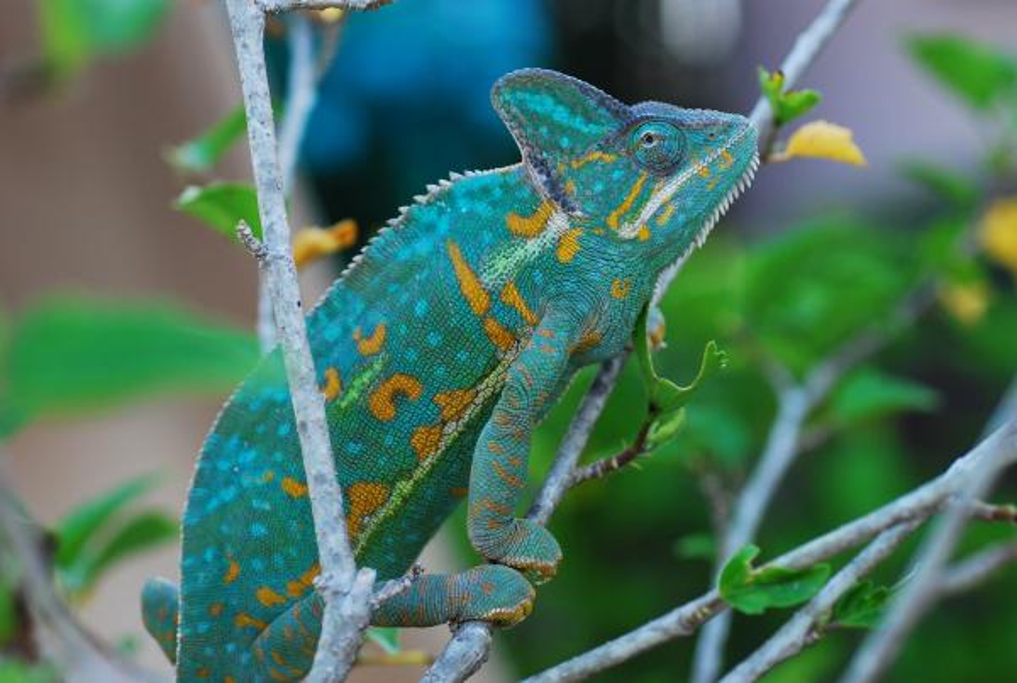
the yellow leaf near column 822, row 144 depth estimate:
0.543 m
